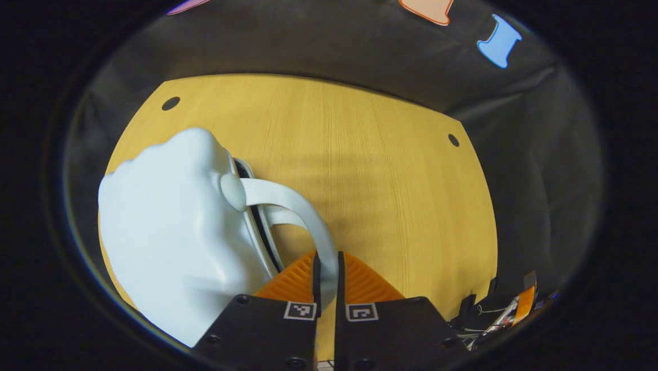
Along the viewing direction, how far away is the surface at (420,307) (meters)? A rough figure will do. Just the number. 0.06
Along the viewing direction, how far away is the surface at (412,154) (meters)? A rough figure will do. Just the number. 0.38
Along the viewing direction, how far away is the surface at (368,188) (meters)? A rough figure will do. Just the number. 0.32
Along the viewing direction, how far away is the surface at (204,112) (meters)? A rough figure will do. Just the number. 0.30
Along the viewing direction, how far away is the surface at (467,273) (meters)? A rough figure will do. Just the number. 0.29
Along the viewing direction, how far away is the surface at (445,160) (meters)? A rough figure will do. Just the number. 0.41
